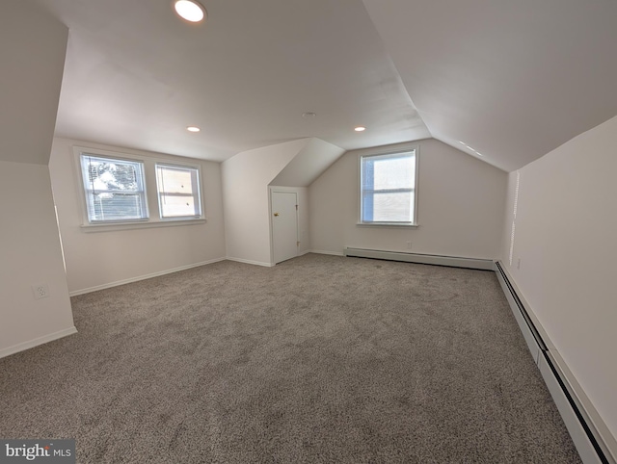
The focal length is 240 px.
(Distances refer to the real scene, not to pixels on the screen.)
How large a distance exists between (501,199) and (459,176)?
71 cm

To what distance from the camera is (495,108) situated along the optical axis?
5.49 feet

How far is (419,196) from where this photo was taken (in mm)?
4332

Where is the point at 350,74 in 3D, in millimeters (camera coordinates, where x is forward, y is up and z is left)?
(1905, 1278, -340)

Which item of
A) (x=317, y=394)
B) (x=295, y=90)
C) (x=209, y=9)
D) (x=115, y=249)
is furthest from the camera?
(x=115, y=249)

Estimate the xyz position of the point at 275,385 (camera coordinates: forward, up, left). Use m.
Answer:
(1.57, -1.03, 0.22)

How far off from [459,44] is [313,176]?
4.05 metres

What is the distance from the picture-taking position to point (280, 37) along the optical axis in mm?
1470

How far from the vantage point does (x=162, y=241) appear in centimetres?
420

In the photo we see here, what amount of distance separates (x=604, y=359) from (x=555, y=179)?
1.30 metres

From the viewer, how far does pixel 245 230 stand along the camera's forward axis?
16.0 ft

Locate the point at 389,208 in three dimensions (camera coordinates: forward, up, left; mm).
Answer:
(4676, 470, -1621)

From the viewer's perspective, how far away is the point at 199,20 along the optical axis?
1.32 m

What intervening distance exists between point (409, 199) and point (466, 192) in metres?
0.90

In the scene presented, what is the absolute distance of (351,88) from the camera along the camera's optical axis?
2129 mm

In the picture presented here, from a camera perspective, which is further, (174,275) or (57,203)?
(174,275)

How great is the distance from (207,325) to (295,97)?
245 centimetres

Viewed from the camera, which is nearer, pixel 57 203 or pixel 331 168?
pixel 57 203

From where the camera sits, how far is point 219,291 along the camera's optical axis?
334 centimetres

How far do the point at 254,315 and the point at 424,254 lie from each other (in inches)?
131

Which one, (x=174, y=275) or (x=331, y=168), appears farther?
(x=331, y=168)

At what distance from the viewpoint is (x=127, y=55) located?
5.28 ft

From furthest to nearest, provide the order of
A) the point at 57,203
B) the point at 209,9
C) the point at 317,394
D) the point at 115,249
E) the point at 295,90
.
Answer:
1. the point at 115,249
2. the point at 57,203
3. the point at 295,90
4. the point at 317,394
5. the point at 209,9
